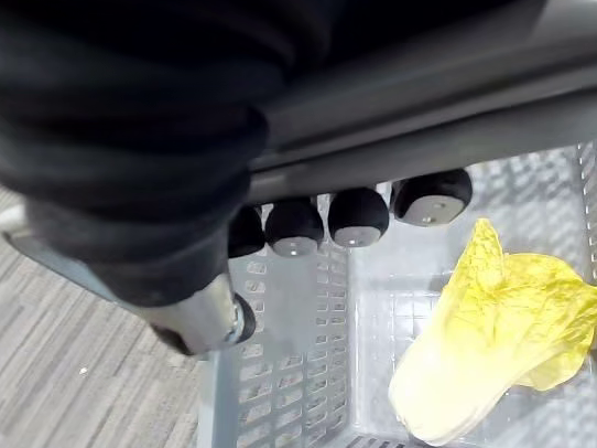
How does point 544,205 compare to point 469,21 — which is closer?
point 469,21

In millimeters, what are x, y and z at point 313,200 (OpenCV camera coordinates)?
(5, -7, 108)

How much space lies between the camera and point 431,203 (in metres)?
0.092

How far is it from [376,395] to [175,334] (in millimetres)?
279

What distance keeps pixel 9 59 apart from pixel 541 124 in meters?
0.085

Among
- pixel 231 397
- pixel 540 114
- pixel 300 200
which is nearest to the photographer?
pixel 540 114

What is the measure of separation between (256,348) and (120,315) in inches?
30.96

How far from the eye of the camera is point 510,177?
12.16 inches

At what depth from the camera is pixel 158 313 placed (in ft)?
0.241

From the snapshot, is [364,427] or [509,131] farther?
[364,427]

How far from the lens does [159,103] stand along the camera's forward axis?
46 millimetres

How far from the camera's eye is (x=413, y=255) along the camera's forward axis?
32.6 cm

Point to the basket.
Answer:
(278, 413)

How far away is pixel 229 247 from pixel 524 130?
83 mm

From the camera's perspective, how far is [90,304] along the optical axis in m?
0.874

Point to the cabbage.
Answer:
(497, 342)

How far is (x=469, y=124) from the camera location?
0.070 m

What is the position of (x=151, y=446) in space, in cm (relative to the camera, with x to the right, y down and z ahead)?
(-32.5, 49.1, 69.3)

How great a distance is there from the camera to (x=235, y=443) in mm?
184
